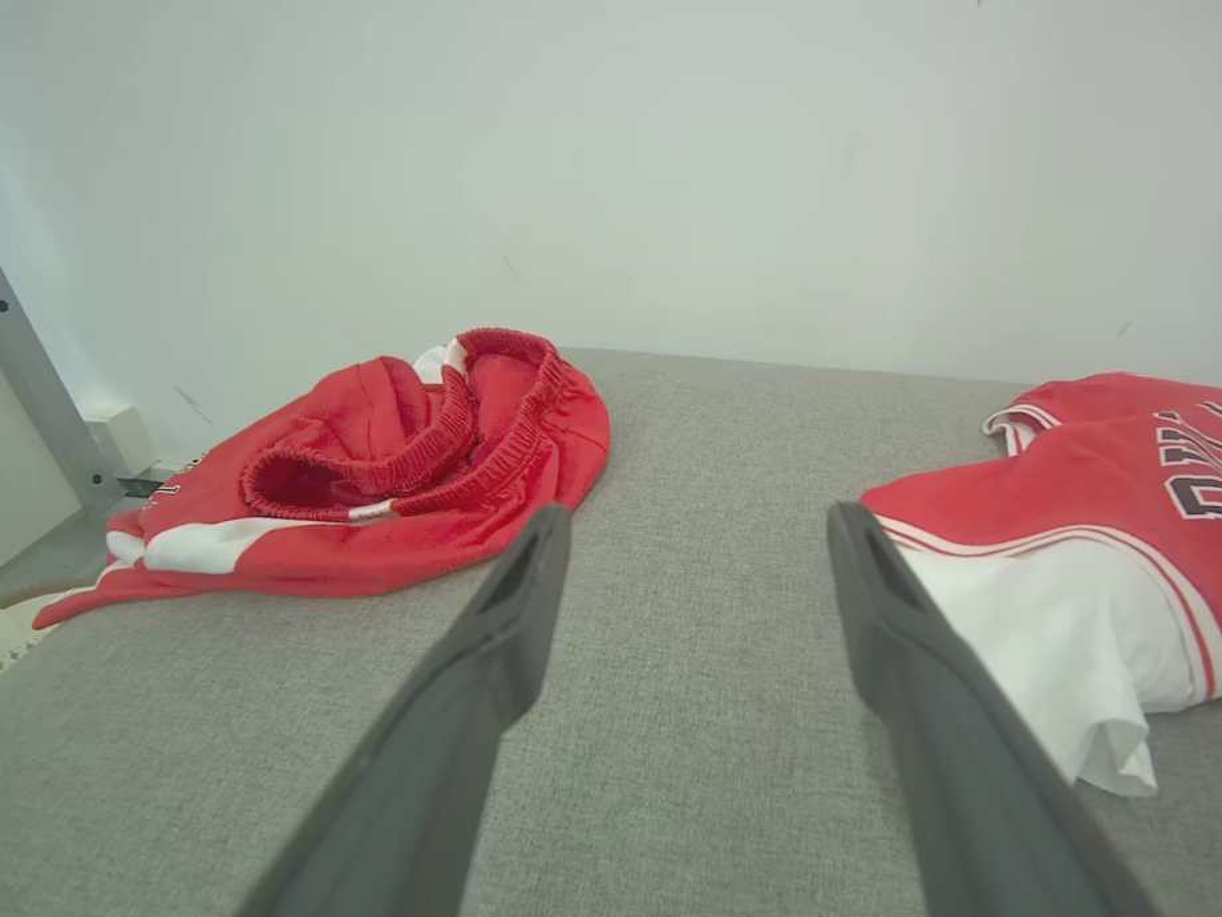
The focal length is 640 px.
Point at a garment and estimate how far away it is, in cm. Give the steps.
Position in the image: (380, 487)
Edge pixels: (110, 561), (603, 405)
Apparent size = √((603 - 110)² + (561 - 405)²) = 517 px
Real size ≈ 25.3 cm
Distance = focal length × real size / apparent size = 640 × 25.3 / 517 = 31.3 cm
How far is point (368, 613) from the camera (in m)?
0.265
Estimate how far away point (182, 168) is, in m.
0.637
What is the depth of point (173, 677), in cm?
24.4
